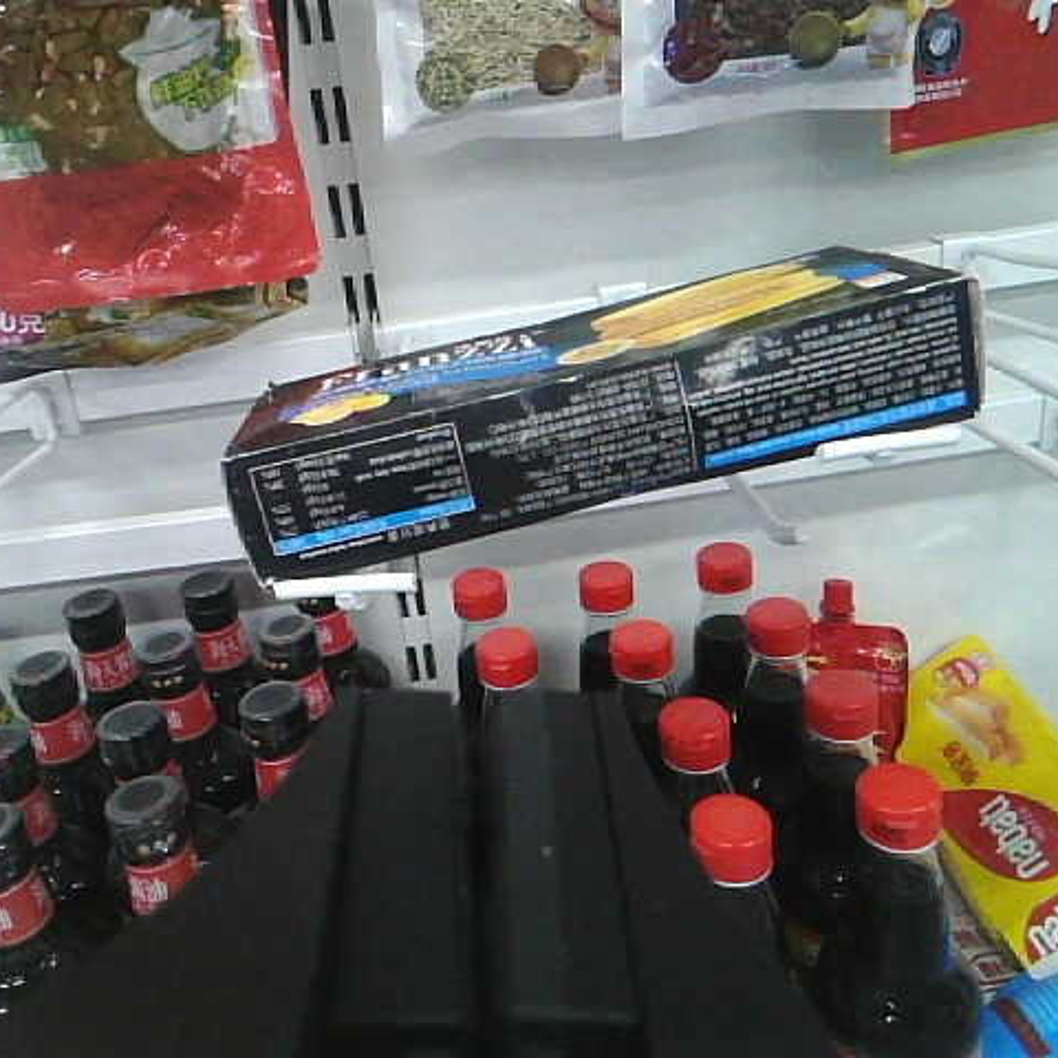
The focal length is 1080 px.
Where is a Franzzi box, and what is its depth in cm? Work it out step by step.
Pixel: (613, 408)
Edge pixels: (227, 500), (980, 314)
Span in pixels = sqrt((980 - 227)^2 + (500 - 314)^2) = 776 px
Physical span: about 19.5 cm
Depth = focal length * physical span / span in pixels = 1080 * 19.5 / 776 = 27.1 cm
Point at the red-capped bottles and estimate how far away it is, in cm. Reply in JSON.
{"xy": [735, 860], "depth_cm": 43.6}
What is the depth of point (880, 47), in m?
0.48
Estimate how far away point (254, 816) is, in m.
0.09
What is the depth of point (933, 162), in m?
0.60
